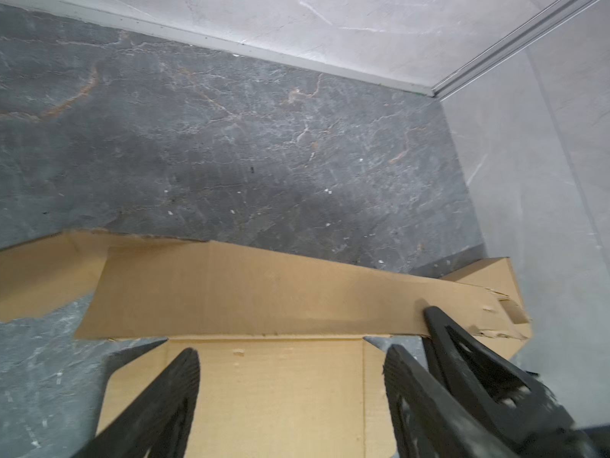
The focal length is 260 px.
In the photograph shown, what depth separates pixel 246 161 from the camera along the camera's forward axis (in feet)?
1.14

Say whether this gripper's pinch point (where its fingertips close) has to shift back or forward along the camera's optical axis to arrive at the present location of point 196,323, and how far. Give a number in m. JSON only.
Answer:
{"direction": "forward", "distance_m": 0.019}

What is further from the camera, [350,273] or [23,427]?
[23,427]

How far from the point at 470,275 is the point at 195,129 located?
54.2 centimetres

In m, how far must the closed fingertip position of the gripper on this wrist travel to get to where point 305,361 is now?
0.27

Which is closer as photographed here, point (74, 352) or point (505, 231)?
point (74, 352)

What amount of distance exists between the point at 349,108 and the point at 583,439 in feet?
1.55

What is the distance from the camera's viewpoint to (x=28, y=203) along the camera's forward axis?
0.22 meters

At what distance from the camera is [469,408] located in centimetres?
15.6

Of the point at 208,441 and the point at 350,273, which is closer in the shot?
the point at 350,273

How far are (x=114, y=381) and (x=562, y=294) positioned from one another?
853 mm

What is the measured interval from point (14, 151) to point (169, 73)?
0.576 ft

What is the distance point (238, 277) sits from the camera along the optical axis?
0.13m

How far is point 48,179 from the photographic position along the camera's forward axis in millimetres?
230

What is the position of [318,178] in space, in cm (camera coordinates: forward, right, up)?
(41.3, 2.2, 7.7)

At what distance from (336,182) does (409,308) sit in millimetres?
273

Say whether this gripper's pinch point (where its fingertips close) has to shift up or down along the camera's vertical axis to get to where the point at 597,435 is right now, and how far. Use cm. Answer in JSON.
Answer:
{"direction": "down", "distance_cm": 5.6}

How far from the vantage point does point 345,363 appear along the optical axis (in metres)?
0.38

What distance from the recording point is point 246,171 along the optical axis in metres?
0.34

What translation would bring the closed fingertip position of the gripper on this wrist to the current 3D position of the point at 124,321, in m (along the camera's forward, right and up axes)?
(0.010, -0.071, 0.010)

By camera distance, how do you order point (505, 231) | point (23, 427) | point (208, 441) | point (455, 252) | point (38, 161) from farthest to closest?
point (505, 231) > point (455, 252) > point (208, 441) > point (38, 161) > point (23, 427)

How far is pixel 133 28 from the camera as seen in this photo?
29.7 centimetres

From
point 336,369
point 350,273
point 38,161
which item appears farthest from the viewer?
point 336,369

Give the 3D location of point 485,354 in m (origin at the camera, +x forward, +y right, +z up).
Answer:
(0.183, 0.121, -0.078)

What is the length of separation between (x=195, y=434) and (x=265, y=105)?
39.0cm

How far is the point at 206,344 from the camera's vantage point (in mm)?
282

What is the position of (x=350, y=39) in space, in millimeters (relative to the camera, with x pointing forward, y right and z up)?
(457, 81, 324)
